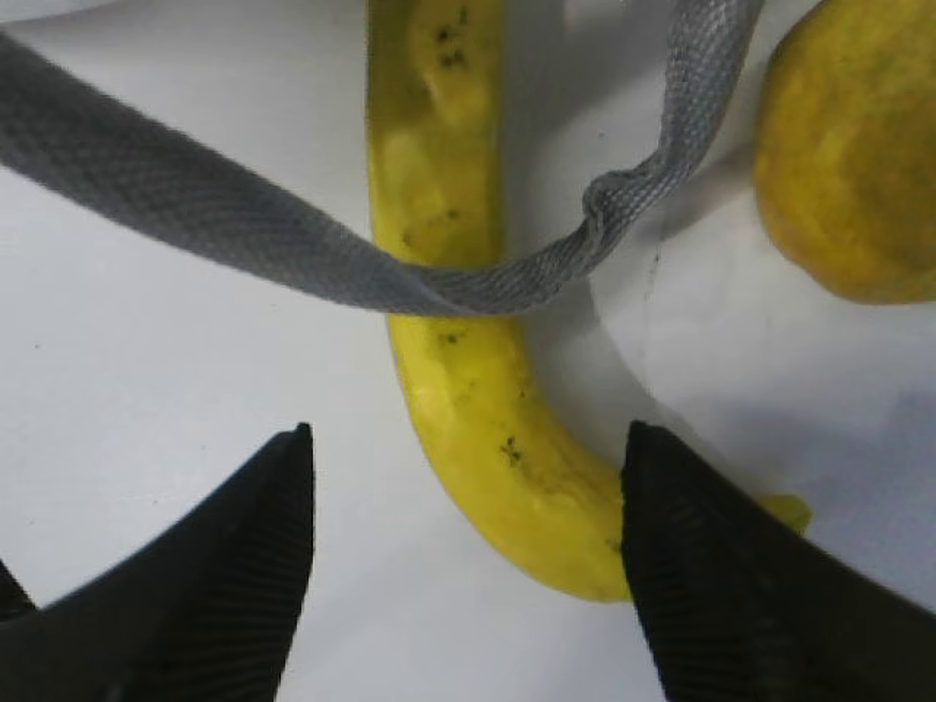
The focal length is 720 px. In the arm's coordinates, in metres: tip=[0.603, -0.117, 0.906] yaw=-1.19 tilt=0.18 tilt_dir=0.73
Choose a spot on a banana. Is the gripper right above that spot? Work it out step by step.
Banana: at (468, 373)
Spot straight below the gripper: (473, 377)
Gap right in the picture ≈ -0.001 m
Gap up in the picture ≈ 0.001 m
Picture right, in the arm's axes = (cos(yaw), sin(yaw)) = (cos(-1.19), sin(-1.19)) = (0.372, -0.928)
Picture up, in the arm's axes = (-sin(yaw), cos(yaw)) = (0.928, 0.372)
Move = gap right × picture right + gap up × picture up = -0.001 × (0.372, -0.928) + 0.001 × (0.928, 0.372) = (0.001, 0.001) m
Target = tip + move = (0.603, -0.117) + (0.001, 0.001) = (0.604, -0.116) m
Distance to move = √(0.001² + 0.001²) = 0.001 m
Lined up (within 0.02 m)? 0.001 < 0.02, so yes
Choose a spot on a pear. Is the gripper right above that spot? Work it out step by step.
Pear: at (856, 163)
Spot straight below the gripper: (473, 377)
Gap right in the picture ≈ 0.078 m
Gap up in the picture ≈ 0.050 m
Picture right, in the arm's axes = (cos(yaw), sin(yaw)) = (cos(-1.19), sin(-1.19)) = (0.372, -0.928)
Picture up, in the arm's axes = (-sin(yaw), cos(yaw)) = (0.928, 0.372)
Move = gap right × picture right + gap up × picture up = 0.078 × (0.372, -0.928) + 0.050 × (0.928, 0.372) = (0.075, -0.054) m
Target = tip + move = (0.603, -0.117) + (0.075, -0.054) = (0.678, -0.171) m
Distance to move = √(0.075² + (-0.054)²) = 0.092 m
Lined up (within 0.02 m)? 0.092 ≥ 0.02, so no
